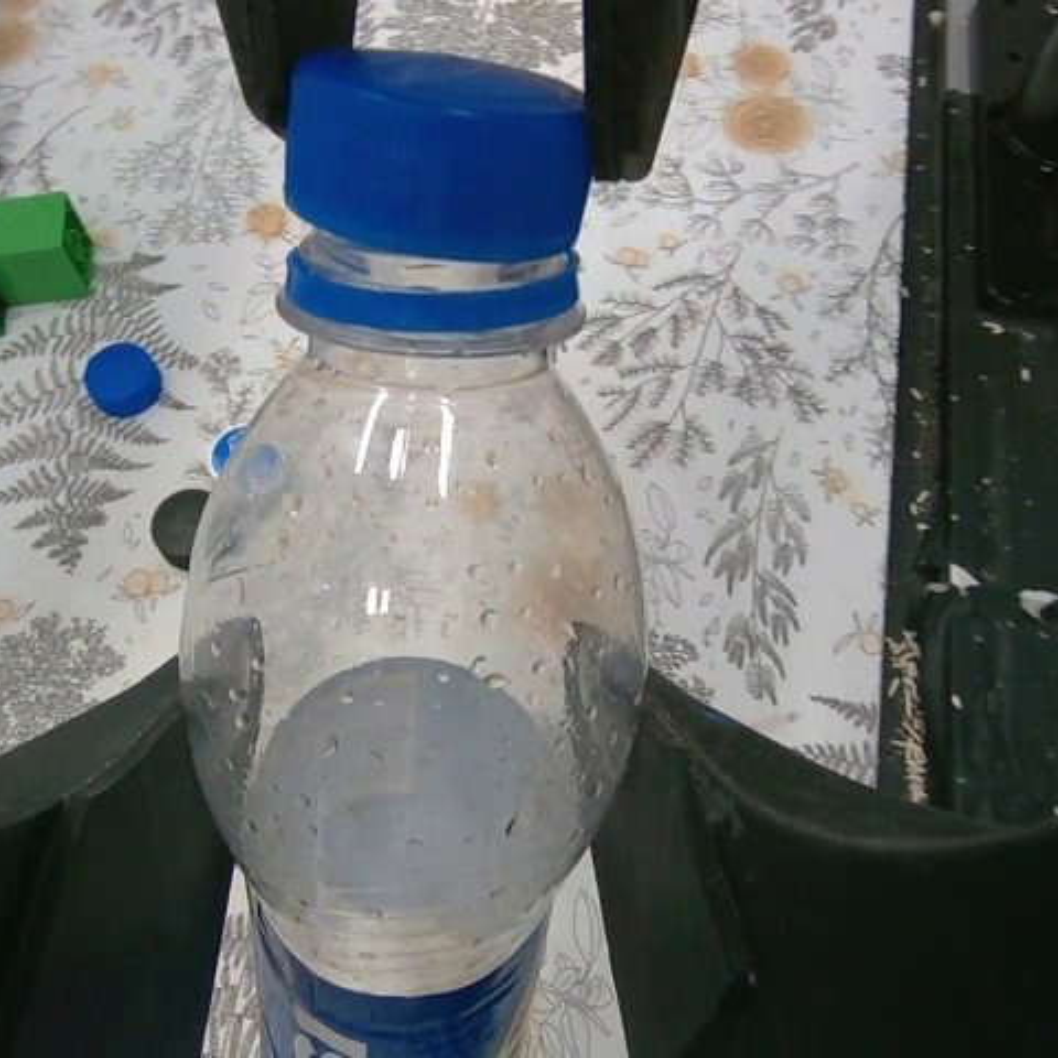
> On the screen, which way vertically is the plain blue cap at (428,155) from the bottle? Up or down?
Up
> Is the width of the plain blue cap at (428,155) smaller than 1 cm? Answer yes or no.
No
